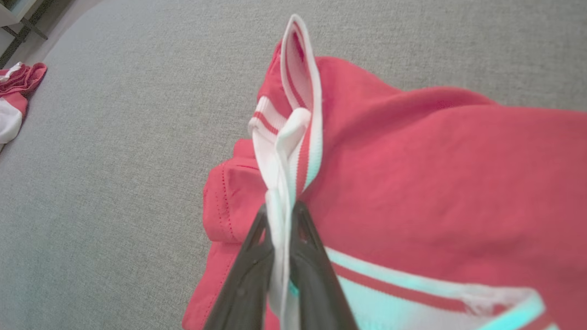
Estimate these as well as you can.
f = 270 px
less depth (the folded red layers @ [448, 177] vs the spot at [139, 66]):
The folded red layers @ [448, 177]
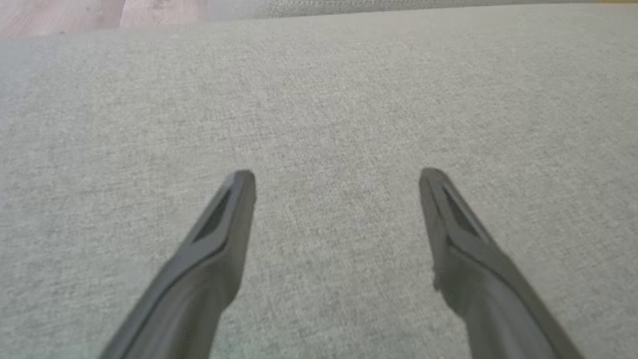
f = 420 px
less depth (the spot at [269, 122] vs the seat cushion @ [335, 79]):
The spot at [269, 122]
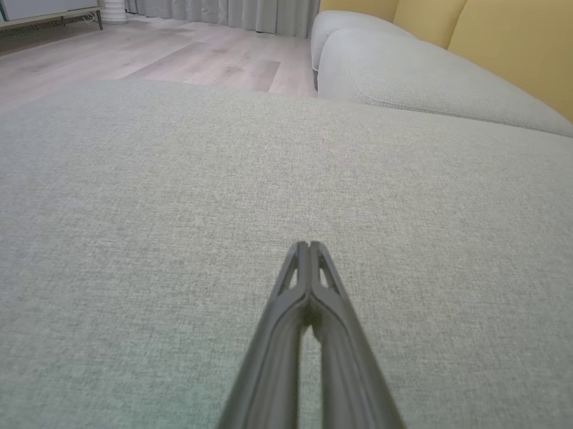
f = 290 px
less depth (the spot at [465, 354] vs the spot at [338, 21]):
The spot at [465, 354]
